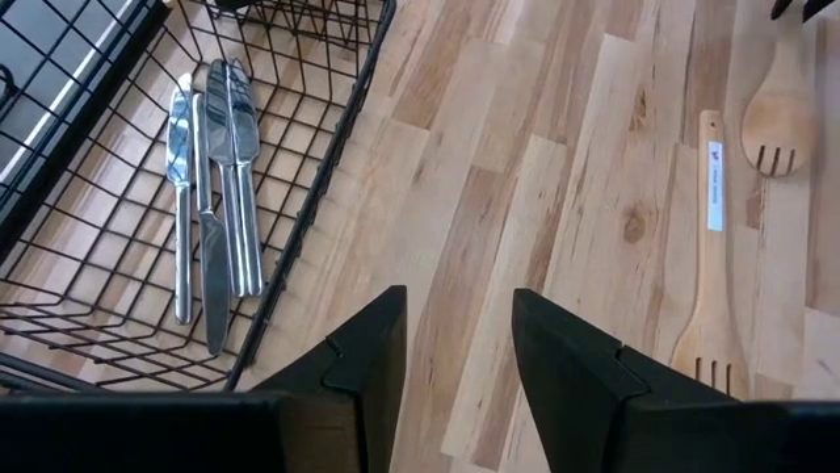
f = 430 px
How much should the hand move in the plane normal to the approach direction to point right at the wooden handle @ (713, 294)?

right 23.5 cm and down 11.0 cm

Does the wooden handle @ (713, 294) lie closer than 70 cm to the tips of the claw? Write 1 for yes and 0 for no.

1

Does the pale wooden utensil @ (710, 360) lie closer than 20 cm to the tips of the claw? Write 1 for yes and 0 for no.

0

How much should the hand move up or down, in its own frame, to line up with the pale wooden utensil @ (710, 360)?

down 15.1 cm

